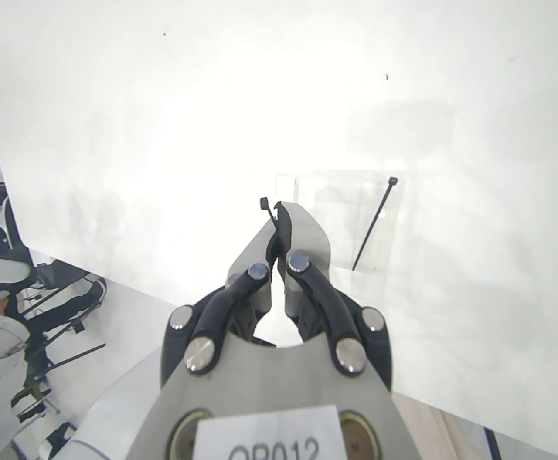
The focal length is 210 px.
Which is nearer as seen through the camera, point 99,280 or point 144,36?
point 144,36

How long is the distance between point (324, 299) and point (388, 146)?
149 millimetres

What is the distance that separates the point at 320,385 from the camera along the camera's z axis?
61 millimetres

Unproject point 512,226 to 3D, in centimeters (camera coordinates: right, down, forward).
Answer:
(17.0, 0.5, 14.4)

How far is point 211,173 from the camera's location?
232mm

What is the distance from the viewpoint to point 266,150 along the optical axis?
0.662 feet

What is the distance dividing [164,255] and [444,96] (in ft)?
1.190

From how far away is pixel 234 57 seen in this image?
0.193 m

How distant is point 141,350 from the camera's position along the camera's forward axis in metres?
1.867

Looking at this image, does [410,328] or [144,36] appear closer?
[410,328]

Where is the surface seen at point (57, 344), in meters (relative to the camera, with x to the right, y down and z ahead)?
(-3.038, 1.688, 2.575)

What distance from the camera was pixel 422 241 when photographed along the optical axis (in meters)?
0.168

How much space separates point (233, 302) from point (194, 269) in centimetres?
23.9

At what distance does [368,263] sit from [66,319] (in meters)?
2.439

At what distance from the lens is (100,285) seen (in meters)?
1.731

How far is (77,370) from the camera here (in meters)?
2.612
